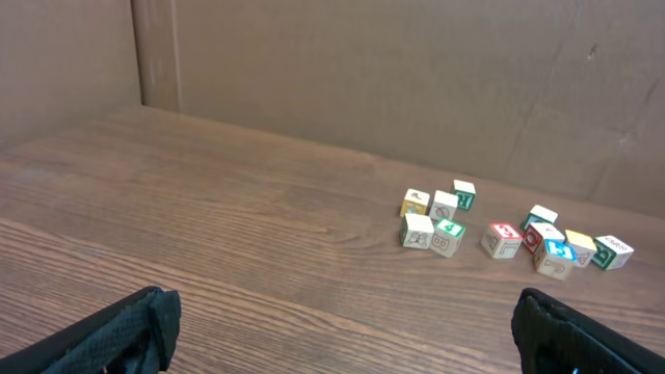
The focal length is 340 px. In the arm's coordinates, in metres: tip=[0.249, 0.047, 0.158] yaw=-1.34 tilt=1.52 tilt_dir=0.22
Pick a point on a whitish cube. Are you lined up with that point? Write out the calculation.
Whitish cube: pixel (555, 259)
Where the gripper would land if it went straight down: below the picture
Offset right in the picture ≈ 0.275 m
Offset up in the picture ≈ 0.224 m
Picture right, in the arm's axes = (cos(yaw), sin(yaw)) = (cos(-1.34), sin(-1.34)) = (0.229, -0.973)
Picture up, in the arm's axes = (-sin(yaw), cos(yaw)) = (0.973, 0.229)
Move = offset right × picture right + offset up × picture up = 0.275 × (0.229, -0.973) + 0.224 × (0.973, 0.229) = (0.281, -0.216) m
Target = tip + move = (0.249, 0.047) + (0.281, -0.216) = (0.530, -0.169) m
Length of the move = √(0.281² + (-0.216)²) = 0.354 m
Lined up (within 0.02 m)? 0.354 ≥ 0.02, so no
